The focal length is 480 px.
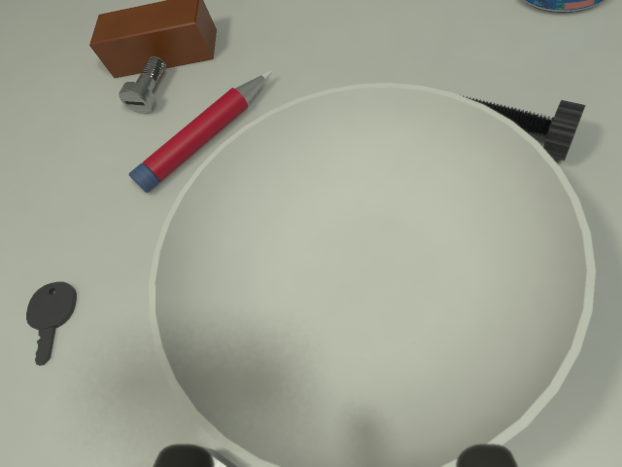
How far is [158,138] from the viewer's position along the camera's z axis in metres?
0.33

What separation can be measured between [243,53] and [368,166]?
0.15 meters

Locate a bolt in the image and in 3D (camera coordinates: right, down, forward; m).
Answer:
(553, 128), at (0.120, -0.052, 0.232)

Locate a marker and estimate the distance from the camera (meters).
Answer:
(195,134), 0.300 meters

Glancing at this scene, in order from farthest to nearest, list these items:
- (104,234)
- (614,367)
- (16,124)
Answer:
(16,124), (104,234), (614,367)

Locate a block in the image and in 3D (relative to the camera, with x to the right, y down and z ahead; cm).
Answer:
[155, 36], at (-10.7, -13.6, 33.5)

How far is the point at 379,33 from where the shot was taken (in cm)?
32.8

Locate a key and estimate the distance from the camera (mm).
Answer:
(50,314), 270 mm

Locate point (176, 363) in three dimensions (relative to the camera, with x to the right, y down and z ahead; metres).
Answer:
(-0.055, 0.053, 0.197)

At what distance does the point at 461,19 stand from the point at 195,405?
0.29 meters

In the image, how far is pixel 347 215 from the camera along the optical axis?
0.846 ft

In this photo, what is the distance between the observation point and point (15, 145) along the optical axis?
1.162 feet

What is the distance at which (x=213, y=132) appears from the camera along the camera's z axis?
1.004 feet

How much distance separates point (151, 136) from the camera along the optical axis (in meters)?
0.33

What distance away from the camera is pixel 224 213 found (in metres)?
0.25

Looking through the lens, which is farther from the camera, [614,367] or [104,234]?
[104,234]

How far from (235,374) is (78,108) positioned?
0.25 m

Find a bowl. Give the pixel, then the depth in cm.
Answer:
[371, 281], 23.6 cm

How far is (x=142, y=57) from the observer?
35.0cm

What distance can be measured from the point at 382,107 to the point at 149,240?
15.4 centimetres

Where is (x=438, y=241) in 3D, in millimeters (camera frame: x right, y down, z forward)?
(64, 4, 238)
